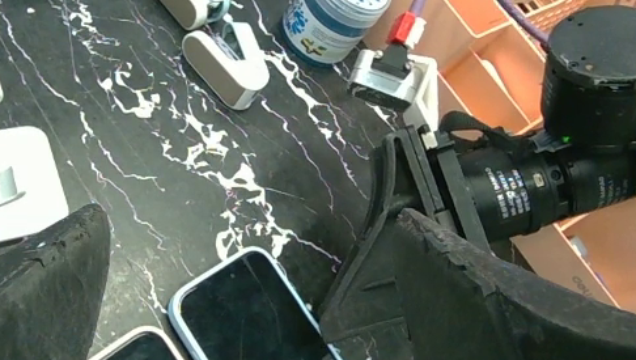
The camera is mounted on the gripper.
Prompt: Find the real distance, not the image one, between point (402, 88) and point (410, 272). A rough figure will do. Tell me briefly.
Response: I get 227 mm.

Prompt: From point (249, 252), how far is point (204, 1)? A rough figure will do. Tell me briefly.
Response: Approximately 190 mm.

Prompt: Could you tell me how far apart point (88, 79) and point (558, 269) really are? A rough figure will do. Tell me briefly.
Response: My estimate is 387 mm.

